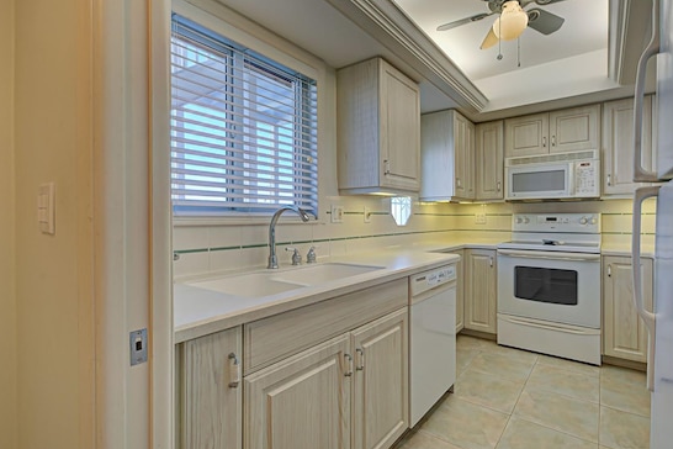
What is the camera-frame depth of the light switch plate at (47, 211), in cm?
70.4
